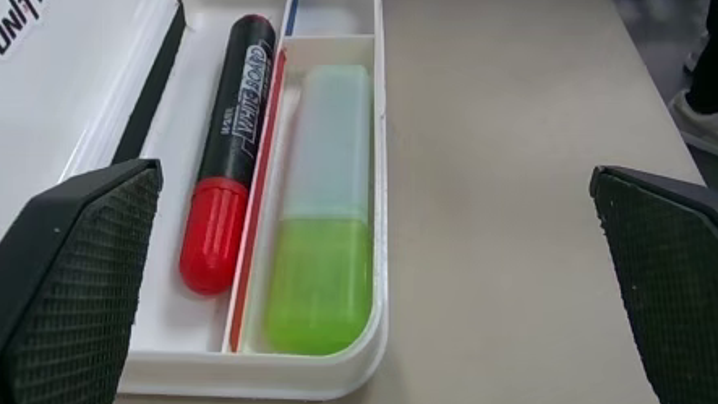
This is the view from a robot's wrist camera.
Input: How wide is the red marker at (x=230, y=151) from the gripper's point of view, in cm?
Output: I'd put it at 1.6 cm.
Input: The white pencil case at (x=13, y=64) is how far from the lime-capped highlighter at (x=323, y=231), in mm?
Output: Close to 92 mm.
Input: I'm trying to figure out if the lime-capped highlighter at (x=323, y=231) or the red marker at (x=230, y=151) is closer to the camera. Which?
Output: The closer one is the lime-capped highlighter.
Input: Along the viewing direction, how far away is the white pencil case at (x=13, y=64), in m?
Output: Close to 0.167 m.
